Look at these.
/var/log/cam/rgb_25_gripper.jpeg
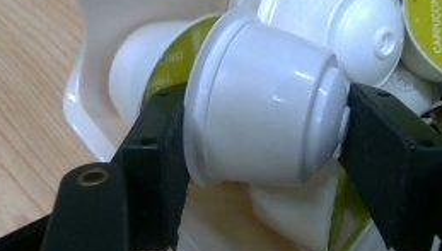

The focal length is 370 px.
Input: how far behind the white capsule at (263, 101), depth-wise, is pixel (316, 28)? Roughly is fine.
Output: ~3 cm.
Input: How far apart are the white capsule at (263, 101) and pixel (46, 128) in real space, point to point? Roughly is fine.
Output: ~13 cm.
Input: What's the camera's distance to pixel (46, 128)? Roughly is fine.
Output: ~17 cm.
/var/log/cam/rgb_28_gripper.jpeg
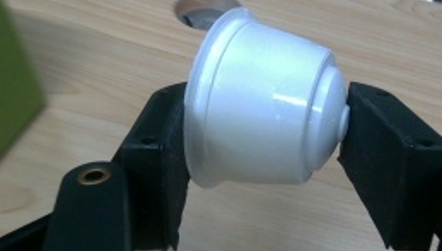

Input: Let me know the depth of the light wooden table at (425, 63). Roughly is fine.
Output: ~24 cm.
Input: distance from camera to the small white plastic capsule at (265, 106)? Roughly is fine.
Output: ~8 cm.
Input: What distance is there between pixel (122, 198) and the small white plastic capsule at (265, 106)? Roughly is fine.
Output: ~4 cm.
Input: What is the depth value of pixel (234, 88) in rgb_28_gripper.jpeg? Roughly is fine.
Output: ~8 cm.
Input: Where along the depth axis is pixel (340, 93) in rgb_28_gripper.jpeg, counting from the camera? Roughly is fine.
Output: ~9 cm.
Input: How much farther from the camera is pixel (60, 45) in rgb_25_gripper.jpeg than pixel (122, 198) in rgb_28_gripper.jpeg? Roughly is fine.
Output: 13 cm.
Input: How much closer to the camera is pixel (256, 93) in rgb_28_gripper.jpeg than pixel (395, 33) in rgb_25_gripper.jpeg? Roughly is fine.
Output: 3 cm.
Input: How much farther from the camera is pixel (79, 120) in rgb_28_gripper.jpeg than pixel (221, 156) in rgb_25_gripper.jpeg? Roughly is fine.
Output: 11 cm.
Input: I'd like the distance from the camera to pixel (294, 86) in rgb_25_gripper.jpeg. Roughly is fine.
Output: ~8 cm.
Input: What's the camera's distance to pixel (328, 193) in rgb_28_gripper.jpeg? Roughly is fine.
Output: ~18 cm.
